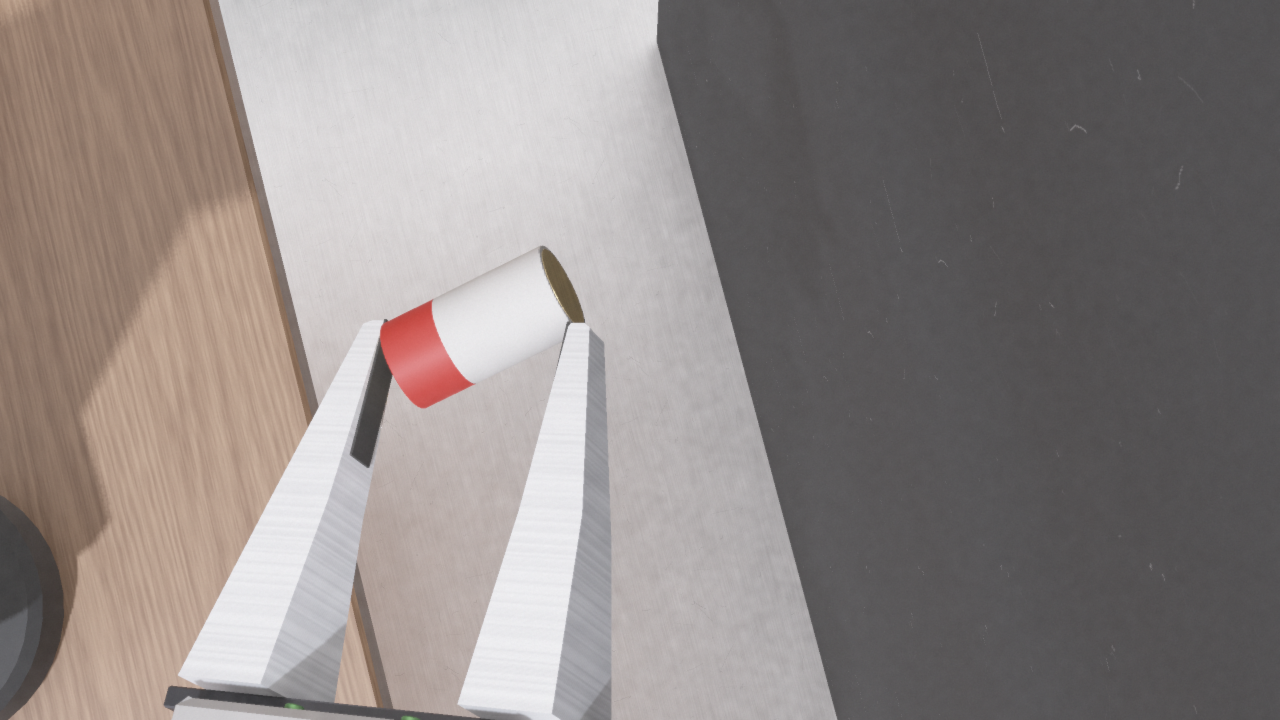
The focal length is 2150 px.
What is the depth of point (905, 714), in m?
1.19
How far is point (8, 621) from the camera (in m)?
0.72
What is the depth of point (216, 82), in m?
0.77
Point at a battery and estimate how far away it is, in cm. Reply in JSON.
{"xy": [480, 327], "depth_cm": 57.2}
